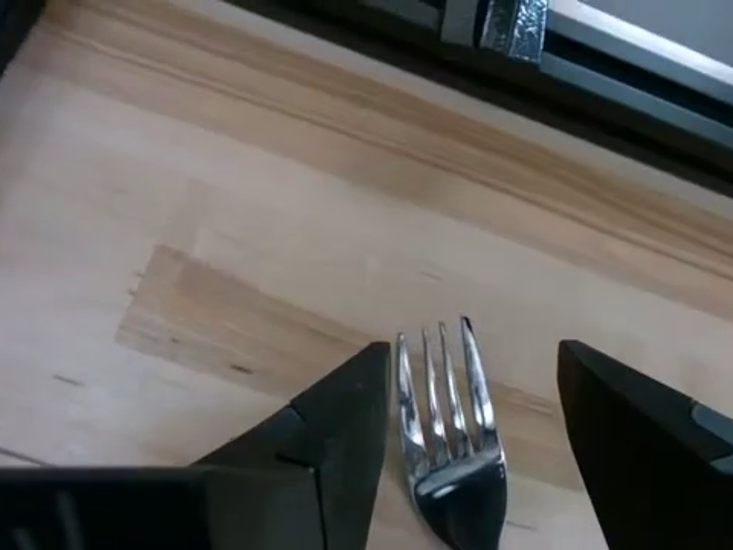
fingertip move to the fork seen at 464,492 (centimetres; positive means right and down and forward): -0.3, 3.1, -0.5
